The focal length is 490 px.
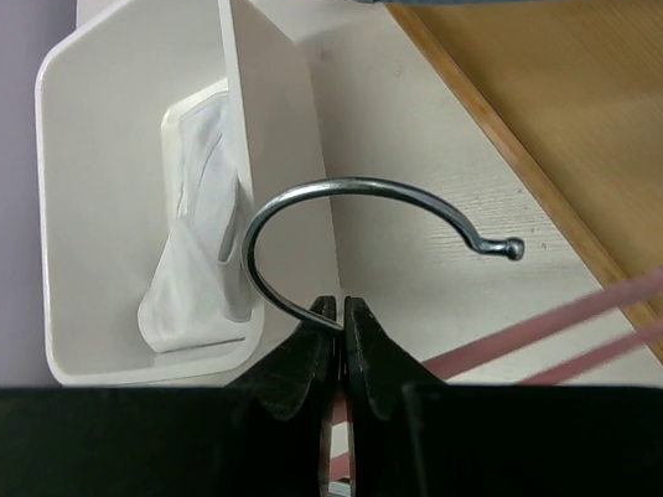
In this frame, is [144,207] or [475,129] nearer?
[475,129]

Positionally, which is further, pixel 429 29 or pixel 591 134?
pixel 429 29

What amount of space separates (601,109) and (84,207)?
0.507 metres

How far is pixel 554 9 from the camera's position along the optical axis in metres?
0.397

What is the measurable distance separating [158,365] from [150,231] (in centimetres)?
17.2

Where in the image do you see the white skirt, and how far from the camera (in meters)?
[203, 227], 0.364 meters

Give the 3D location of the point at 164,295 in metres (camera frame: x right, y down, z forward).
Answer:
(-0.182, 0.051, 0.537)

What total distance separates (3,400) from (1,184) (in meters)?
0.860

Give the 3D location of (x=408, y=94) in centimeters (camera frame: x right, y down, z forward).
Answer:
(7.5, -15.0, 47.2)

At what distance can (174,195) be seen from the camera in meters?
0.607

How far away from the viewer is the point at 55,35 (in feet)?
2.708

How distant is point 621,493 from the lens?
2.9 centimetres

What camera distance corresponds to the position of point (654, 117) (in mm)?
353

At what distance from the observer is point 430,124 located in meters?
0.457

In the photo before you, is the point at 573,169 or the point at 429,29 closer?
the point at 573,169

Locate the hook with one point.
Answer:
(358, 186)

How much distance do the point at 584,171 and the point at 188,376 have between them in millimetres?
343

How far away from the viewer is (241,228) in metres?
0.337

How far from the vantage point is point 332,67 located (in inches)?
20.50

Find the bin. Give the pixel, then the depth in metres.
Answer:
[135,92], 0.573 metres
